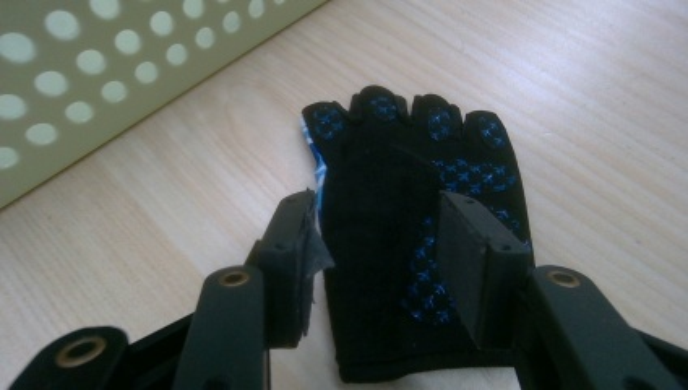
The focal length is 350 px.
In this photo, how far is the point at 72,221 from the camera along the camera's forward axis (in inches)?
5.58

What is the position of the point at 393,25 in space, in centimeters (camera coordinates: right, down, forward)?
(2.8, -9.5, 19.6)

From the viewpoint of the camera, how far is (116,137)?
15.9cm

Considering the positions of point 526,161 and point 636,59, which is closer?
point 526,161

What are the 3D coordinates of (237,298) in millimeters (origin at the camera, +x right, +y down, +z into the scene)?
(-19, 18, 63)

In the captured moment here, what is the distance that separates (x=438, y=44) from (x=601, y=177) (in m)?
0.103

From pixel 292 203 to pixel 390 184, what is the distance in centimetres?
5.4

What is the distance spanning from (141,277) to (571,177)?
184mm

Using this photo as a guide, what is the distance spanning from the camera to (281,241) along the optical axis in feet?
0.243

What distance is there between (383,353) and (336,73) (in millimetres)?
131

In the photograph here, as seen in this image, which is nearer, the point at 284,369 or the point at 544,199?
the point at 284,369

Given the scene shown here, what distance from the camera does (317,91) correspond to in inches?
6.85

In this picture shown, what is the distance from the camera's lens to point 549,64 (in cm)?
18.6

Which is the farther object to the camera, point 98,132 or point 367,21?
point 367,21

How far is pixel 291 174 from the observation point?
15.4 centimetres

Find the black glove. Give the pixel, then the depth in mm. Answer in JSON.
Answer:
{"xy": [406, 212], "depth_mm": 125}

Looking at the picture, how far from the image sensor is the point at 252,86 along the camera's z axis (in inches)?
6.85

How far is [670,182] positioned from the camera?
15.7 cm
